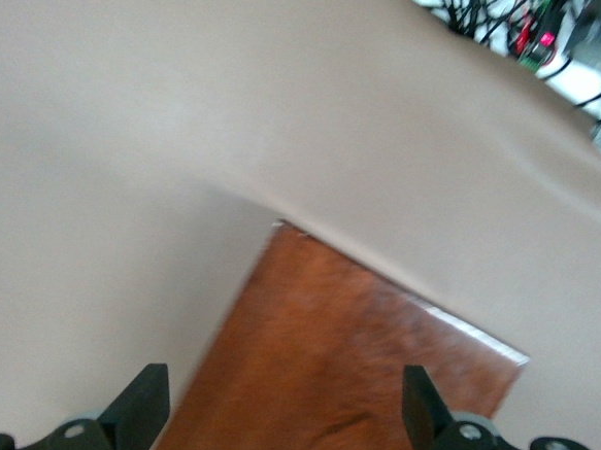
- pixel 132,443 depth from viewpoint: 0.120 m.
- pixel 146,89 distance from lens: 0.560 m.
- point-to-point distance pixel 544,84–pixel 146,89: 0.555 m.
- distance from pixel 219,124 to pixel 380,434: 0.431 m.
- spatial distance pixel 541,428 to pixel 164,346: 0.561 m.
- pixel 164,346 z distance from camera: 0.566 m.
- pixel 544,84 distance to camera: 0.553 m.
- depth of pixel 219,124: 0.560 m.
